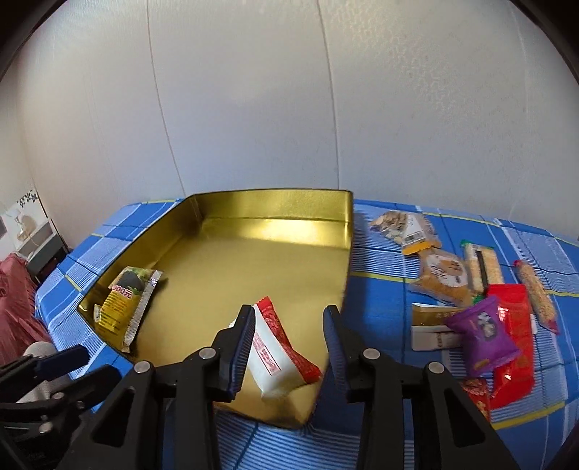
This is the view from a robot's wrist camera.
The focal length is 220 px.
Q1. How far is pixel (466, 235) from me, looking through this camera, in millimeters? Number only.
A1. 253

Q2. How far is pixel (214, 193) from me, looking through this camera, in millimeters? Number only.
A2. 349

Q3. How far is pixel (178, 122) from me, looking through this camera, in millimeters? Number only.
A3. 401

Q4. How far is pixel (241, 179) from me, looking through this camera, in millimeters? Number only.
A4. 457

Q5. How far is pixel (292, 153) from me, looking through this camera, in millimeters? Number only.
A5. 390

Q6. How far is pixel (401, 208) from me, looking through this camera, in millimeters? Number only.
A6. 330

